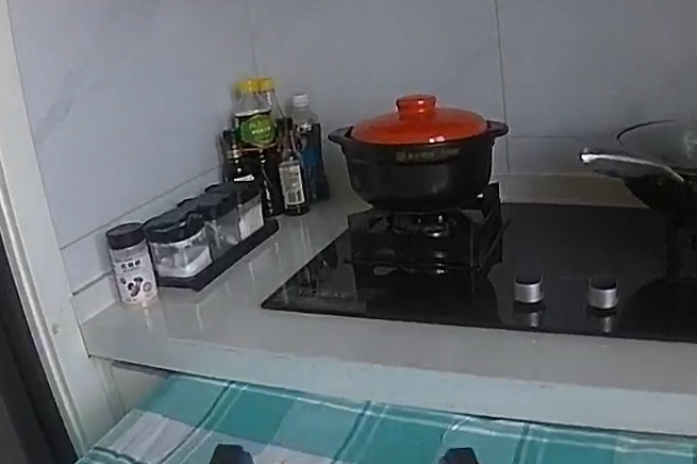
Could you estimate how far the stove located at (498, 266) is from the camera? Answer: About 0.857 m.
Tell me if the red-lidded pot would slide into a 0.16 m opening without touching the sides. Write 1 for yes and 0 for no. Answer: 0
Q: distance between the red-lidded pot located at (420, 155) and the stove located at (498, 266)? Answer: About 0.180 m.
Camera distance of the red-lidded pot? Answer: About 0.821 m.
